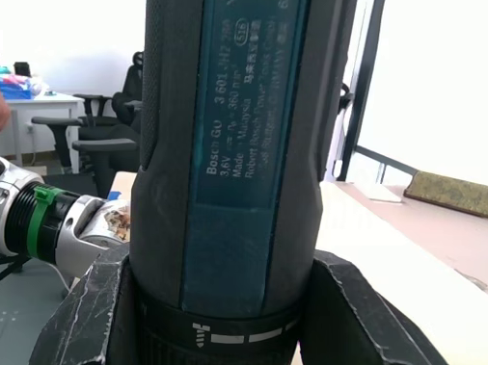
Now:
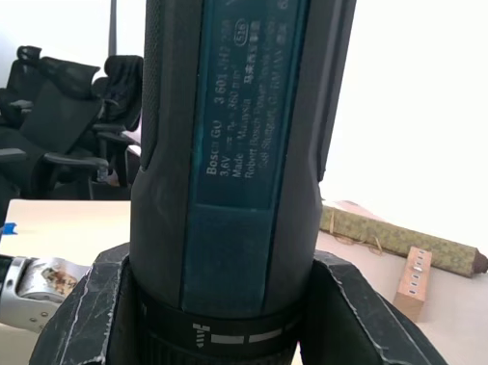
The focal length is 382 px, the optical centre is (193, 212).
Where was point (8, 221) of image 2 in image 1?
[113, 190]
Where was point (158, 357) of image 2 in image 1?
on the gripper
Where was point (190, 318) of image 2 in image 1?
on the gripper
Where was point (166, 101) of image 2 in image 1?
on the gripper
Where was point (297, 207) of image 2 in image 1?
on the gripper
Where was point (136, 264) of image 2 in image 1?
on the gripper
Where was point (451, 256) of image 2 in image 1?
out of view
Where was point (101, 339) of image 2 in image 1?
on the gripper
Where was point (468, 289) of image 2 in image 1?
out of view
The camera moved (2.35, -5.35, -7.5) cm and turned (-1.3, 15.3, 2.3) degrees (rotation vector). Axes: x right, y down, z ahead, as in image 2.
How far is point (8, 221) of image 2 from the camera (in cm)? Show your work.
Same point in image 1: (113, 190)
Lens distortion: small
Without the rotation = (113, 190) rotated by (1.3, -15.3, -2.3) degrees = (-4, 184)
Shift in y = 184 − 221 = -37 px
Pixels from centre = 184 − 212 = -28 px
Depth = (focal length × move down − pixels from centre × move ahead) / shift = (382 × (-5.35) − (-28) × (-7.5)) / (-37) = (-2043.7 − 210) / (-37) = -2253.7 / (-37) = 60.9 cm
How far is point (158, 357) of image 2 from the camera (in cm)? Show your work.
Same point in image 1: it moves with the camera, so can't triangulate
Depth ≈ 7.7 cm
